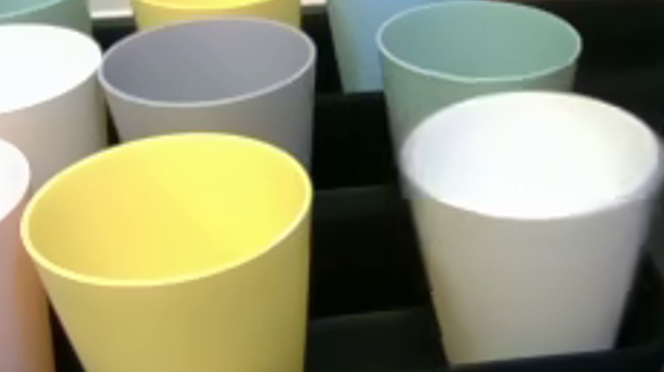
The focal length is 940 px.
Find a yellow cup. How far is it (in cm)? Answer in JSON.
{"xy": [166, 229], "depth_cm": 29.3}
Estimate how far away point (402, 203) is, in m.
0.336
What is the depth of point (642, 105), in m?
0.498
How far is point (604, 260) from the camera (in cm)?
26.3
